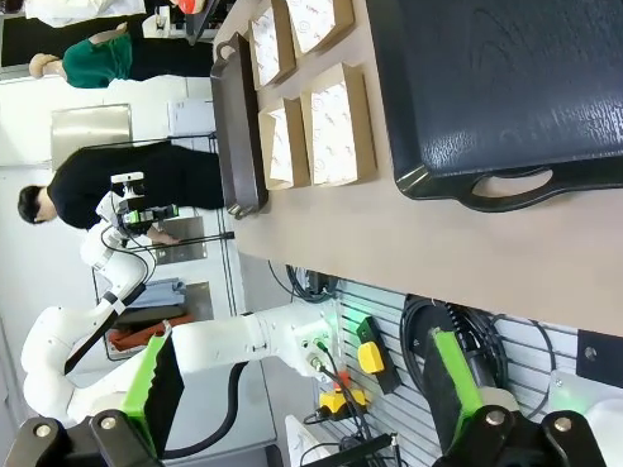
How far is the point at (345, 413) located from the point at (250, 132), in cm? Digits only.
63
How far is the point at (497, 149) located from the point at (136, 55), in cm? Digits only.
271
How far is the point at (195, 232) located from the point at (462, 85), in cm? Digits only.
397
